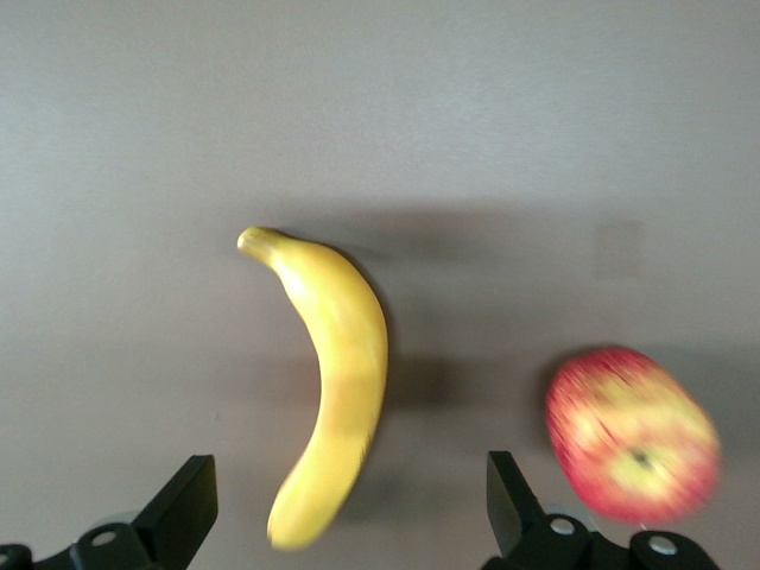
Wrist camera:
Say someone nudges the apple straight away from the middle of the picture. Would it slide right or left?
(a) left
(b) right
b
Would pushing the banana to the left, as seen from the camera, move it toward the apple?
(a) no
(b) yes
a
